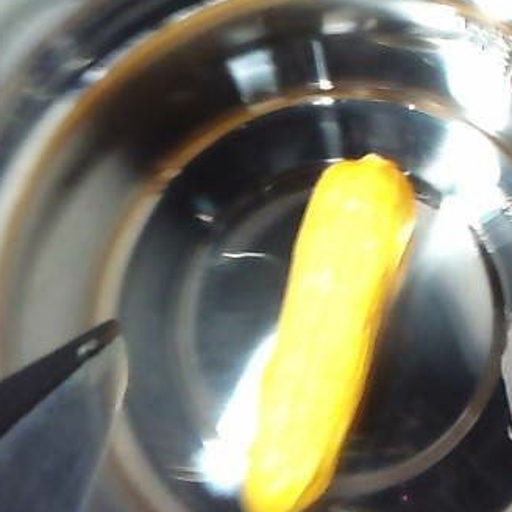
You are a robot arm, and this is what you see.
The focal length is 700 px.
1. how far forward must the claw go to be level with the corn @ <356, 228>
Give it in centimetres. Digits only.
11
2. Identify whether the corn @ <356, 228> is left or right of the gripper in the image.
right
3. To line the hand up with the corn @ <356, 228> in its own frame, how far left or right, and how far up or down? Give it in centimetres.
right by 2 / down by 3
